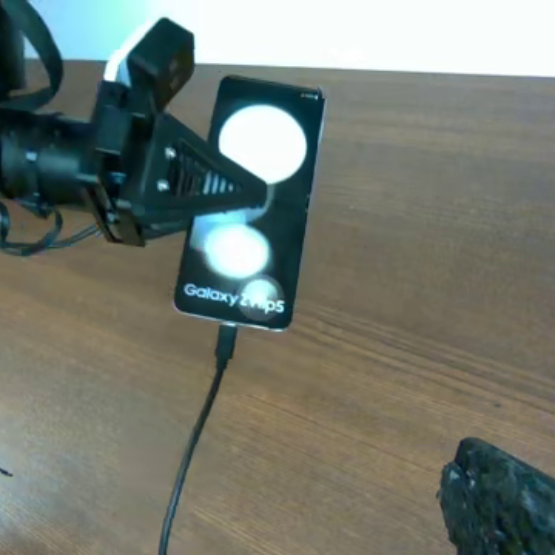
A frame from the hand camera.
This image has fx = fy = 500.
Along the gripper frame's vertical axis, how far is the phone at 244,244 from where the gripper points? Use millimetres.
38 millimetres down

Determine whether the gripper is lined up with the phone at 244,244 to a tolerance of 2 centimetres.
No

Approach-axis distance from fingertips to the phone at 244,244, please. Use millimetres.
213 millimetres

